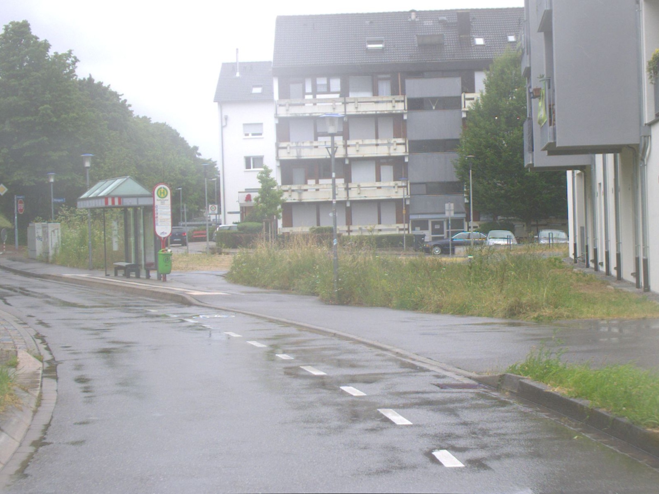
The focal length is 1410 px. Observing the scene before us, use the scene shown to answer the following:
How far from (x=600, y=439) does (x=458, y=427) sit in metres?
1.08

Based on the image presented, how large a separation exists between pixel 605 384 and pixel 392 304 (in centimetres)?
1841

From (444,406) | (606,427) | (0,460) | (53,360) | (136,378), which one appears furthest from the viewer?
(136,378)

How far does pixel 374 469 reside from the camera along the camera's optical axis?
898cm

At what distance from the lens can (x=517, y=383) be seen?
13375 millimetres

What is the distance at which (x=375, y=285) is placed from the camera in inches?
1226

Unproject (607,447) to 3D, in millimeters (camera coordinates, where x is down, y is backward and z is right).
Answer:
(1519, -10765, 2122)

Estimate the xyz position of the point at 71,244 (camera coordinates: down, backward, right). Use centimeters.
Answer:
(-9, -5914, -1078)

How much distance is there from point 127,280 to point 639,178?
637 inches

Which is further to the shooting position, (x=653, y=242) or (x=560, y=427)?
(x=653, y=242)

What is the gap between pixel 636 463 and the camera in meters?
10.2

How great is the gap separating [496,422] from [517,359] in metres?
4.84

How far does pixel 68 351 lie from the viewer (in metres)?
19.0

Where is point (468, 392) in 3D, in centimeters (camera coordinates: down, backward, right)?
(138, -1349, 133)

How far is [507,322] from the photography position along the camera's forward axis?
24545mm

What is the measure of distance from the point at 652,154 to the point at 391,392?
19.5m

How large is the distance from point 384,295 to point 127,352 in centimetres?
1405

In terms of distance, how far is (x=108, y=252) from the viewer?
52292 millimetres

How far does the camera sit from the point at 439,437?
1038cm

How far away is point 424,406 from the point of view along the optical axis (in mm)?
12073

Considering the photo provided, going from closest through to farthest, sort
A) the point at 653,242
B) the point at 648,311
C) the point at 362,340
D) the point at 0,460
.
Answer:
the point at 0,460, the point at 362,340, the point at 648,311, the point at 653,242

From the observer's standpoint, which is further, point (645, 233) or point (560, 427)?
point (645, 233)

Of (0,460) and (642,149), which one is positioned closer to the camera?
(0,460)
